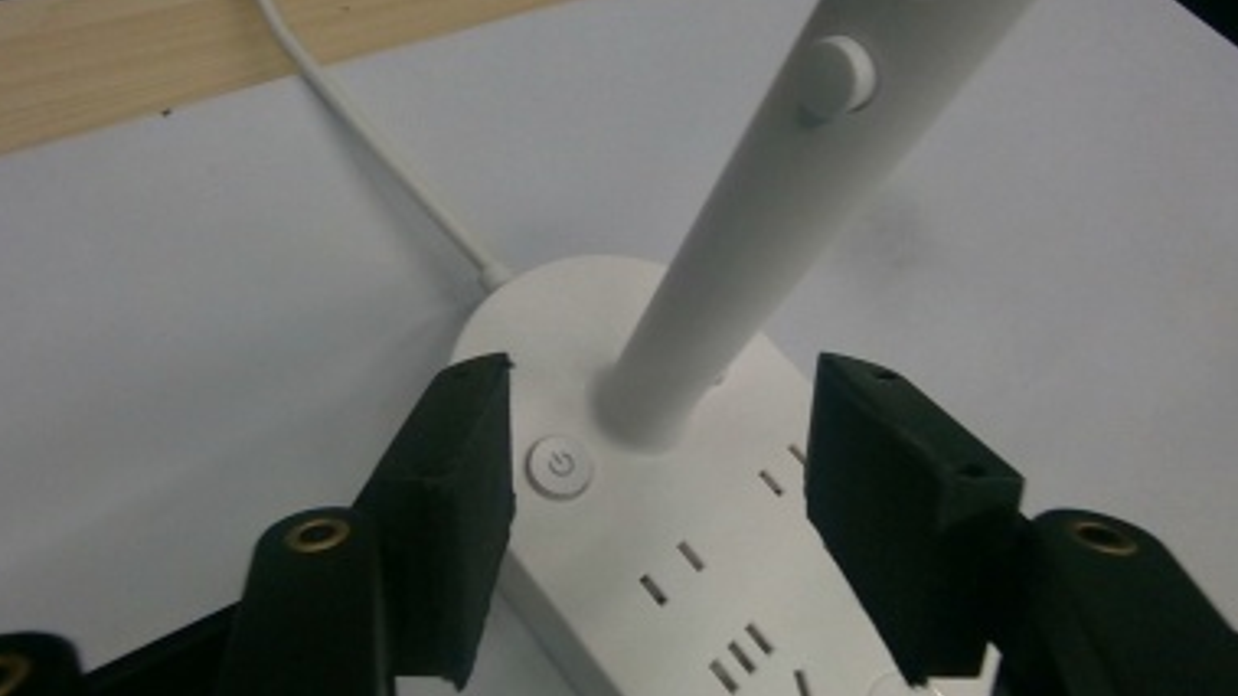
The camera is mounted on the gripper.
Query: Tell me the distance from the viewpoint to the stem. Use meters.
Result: 0.11
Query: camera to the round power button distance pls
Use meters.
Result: 0.17
